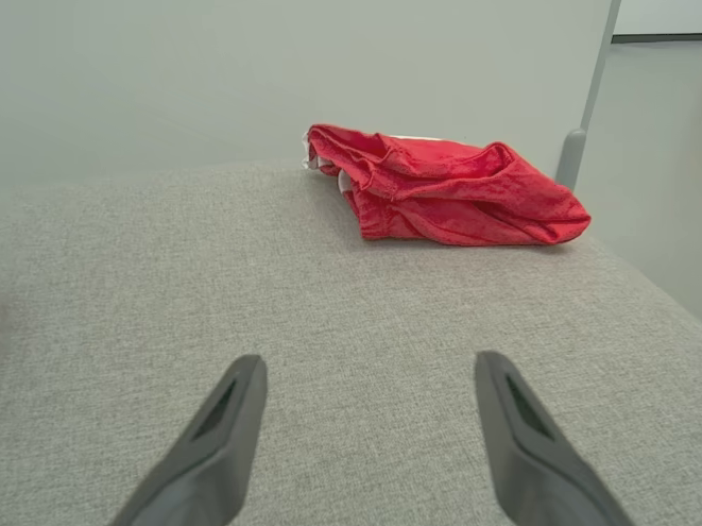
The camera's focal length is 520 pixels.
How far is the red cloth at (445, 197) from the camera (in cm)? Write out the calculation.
Physical span: about 6.2 cm
Edges: (441, 243), (452, 141)
Span in pixels = sqrt((452 - 441)^2 + (243 - 141)^2) = 103 px
Distance from the camera = focal length * physical span / span in pixels = 520 * 6.2 / 103 = 31.3 cm
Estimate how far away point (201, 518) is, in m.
0.074
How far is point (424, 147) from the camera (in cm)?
30.9
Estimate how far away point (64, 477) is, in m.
0.194
